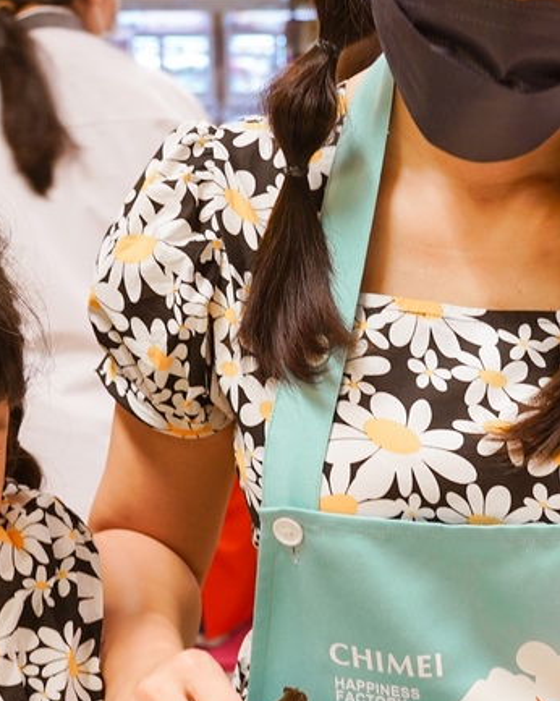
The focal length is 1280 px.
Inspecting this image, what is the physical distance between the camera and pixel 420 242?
1103mm

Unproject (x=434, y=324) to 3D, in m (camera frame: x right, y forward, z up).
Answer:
(0.13, 1.05, 0.02)

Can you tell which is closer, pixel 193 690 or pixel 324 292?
pixel 193 690

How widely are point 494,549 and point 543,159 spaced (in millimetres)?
347

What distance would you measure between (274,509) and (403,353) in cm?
17

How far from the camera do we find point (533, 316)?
106 centimetres

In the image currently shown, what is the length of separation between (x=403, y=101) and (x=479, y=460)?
0.31 meters

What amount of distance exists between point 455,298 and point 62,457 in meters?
1.18

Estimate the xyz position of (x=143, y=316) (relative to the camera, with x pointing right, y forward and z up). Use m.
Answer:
(-0.12, 1.13, 0.03)

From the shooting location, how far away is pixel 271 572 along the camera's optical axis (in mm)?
1054

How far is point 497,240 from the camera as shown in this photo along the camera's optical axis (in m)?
1.09

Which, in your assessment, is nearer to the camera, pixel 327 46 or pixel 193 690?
pixel 193 690

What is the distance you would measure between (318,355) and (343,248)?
0.10 meters

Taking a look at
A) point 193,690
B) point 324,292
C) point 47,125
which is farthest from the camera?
point 47,125

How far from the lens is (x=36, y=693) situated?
1.03 metres

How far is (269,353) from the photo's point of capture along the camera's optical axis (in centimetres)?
106

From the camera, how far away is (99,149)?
2333mm

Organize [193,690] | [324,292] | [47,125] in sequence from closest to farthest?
[193,690] → [324,292] → [47,125]

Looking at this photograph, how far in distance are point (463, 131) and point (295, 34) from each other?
4.54 m

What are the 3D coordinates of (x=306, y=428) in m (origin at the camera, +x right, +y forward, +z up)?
(0.02, 1.05, -0.06)

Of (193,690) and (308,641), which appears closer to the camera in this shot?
(193,690)

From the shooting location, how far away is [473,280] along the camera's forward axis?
108 cm

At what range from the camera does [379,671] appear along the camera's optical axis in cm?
104
